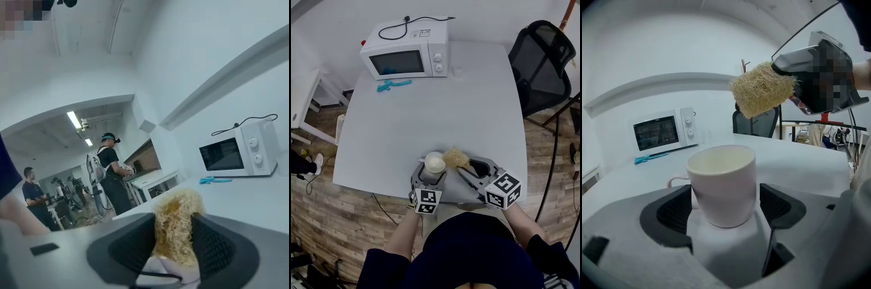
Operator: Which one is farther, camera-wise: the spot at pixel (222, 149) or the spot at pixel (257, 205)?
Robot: spot at pixel (222, 149)
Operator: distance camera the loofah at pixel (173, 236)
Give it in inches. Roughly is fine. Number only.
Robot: 3
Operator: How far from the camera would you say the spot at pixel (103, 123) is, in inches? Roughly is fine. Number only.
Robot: 197
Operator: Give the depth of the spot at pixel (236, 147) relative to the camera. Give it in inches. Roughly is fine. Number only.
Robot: 16
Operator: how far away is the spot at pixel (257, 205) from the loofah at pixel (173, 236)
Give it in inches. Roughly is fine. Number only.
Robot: 14
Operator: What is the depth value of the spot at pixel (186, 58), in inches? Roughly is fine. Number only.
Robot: 37
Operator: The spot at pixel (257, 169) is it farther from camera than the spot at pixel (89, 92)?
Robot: No.
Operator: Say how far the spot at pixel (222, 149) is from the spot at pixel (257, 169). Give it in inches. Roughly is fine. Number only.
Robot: 8
